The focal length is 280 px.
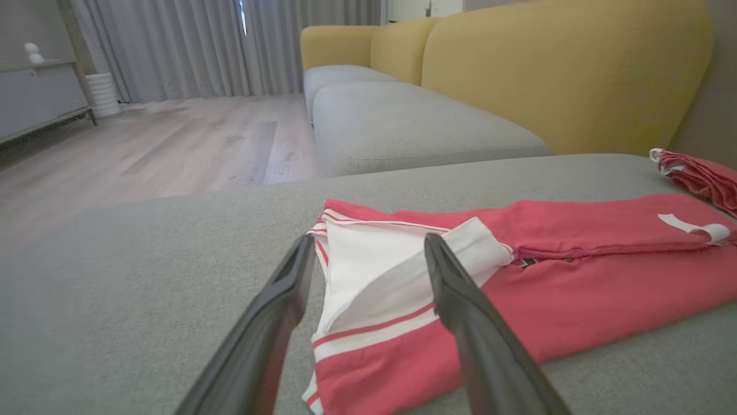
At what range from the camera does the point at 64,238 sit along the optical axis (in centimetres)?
30.2

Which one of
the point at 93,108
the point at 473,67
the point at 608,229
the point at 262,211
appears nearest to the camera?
the point at 608,229

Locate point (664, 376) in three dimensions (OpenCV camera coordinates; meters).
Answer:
(0.190, 0.101, 0.168)

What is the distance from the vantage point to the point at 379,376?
15.5 cm

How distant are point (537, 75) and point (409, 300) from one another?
85.7 centimetres

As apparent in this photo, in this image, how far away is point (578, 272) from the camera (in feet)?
0.718

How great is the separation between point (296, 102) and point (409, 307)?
298.7cm

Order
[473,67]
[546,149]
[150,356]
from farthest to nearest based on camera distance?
[473,67], [546,149], [150,356]

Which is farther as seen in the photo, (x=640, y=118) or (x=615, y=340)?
(x=640, y=118)

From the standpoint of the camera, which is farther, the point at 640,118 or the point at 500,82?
the point at 500,82

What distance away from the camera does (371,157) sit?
0.605m

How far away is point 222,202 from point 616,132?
2.775 ft

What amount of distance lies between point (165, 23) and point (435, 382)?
12.839ft

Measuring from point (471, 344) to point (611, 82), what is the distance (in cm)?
80.6

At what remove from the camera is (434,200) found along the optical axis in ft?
1.100

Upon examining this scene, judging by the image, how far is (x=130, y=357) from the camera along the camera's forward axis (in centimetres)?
17.6

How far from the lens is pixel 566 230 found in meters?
0.248

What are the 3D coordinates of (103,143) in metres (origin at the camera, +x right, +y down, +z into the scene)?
(-1.744, -0.499, 1.769)

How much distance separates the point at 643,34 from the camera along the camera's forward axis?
0.544 meters

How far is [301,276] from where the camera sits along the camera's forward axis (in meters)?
0.084

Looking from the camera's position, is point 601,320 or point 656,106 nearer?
point 601,320

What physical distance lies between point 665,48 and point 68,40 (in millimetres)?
3608

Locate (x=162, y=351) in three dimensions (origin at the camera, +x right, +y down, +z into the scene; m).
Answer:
(-0.136, 0.087, 0.180)
